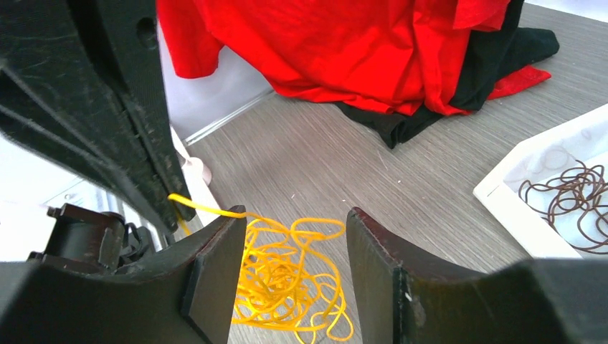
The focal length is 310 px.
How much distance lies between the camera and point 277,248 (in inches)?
14.86

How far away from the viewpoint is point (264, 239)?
0.390 m

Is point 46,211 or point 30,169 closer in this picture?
point 46,211

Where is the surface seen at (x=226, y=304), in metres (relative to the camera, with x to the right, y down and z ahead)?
(-0.026, 0.046, 0.111)

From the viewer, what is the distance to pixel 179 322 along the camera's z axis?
0.069 m

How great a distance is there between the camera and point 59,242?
0.884ft

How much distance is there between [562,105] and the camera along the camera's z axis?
0.392 metres

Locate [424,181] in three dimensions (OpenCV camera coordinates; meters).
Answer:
(0.152, 0.007, 0.379)

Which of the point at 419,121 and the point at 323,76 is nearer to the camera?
the point at 419,121

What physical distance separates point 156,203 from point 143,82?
46mm

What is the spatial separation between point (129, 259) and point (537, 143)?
1.589 feet

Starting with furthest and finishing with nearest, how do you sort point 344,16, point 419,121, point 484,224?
point 419,121, point 344,16, point 484,224

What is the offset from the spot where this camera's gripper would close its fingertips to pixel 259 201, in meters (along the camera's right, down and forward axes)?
(-0.053, 0.017, 0.281)

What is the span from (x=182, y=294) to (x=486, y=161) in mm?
396

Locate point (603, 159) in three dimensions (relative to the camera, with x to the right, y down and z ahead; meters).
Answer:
(0.324, -0.018, 0.328)

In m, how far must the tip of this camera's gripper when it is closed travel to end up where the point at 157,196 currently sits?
0.061

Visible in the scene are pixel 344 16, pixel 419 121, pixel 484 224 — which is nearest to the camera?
pixel 484 224

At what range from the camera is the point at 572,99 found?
39.3 cm

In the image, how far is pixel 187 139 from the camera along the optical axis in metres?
0.583

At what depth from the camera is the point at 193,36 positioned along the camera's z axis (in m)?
0.483

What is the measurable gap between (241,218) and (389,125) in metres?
0.303

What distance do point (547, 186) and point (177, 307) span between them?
1.274 ft

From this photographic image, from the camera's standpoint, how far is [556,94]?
40.4cm

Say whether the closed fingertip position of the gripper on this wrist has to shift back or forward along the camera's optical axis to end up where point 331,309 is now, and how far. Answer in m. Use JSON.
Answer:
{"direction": "forward", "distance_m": 0.164}

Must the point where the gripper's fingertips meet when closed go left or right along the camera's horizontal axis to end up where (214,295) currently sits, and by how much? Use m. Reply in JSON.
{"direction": "left", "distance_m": 0.023}

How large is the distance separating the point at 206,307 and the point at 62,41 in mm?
80
